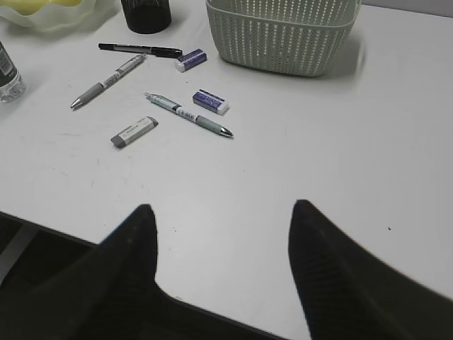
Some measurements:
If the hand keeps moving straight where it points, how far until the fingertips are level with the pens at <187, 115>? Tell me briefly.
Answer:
That'd be 34.5 cm.
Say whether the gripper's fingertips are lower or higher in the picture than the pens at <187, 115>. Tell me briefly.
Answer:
The gripper's fingertips are lower in the picture.
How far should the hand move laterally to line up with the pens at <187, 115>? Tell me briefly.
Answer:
Maybe 4.2 cm left.
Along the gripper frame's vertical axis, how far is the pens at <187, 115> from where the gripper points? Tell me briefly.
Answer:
Move 6.8 cm down.
